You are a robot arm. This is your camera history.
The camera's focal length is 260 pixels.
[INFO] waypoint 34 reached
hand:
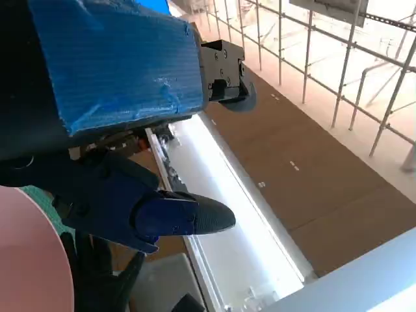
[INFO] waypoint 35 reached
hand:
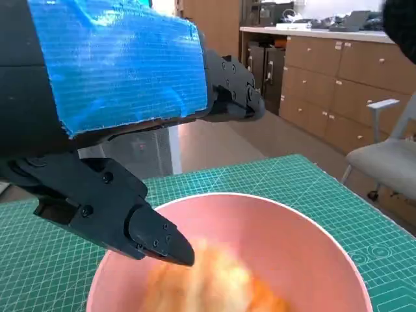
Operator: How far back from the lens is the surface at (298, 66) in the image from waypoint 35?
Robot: 2.25 m
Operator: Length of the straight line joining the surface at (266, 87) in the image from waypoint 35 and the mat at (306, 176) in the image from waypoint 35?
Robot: 2.48 m
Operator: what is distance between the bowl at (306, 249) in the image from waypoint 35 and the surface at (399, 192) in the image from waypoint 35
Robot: 1.02 m
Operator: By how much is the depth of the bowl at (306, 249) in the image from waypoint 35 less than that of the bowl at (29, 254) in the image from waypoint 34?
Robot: 0.07 m
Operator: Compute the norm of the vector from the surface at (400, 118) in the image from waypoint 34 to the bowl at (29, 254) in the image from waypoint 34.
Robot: 3.08 m
